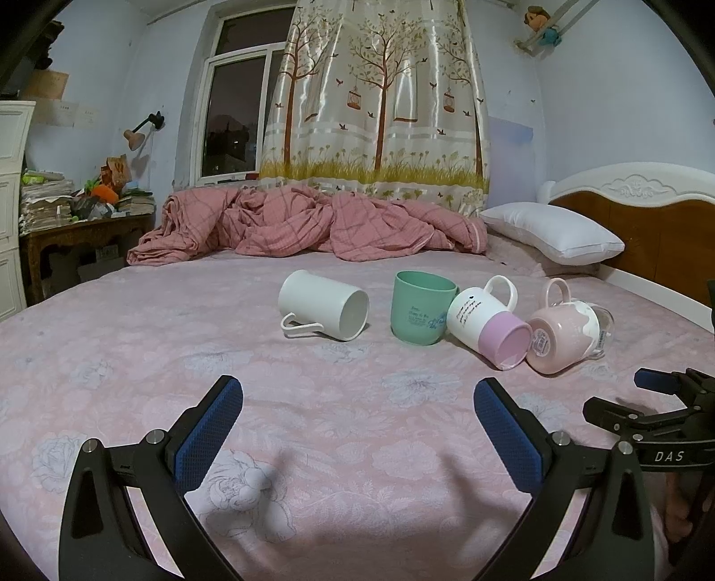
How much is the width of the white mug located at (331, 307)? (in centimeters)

7.6 cm

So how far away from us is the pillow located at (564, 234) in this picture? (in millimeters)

713 mm

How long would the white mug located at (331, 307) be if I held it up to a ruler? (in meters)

0.131 m

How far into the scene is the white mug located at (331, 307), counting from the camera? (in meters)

0.349 m

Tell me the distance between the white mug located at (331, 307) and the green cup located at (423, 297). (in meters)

0.120 m

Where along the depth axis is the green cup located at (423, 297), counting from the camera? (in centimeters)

35.0 cm

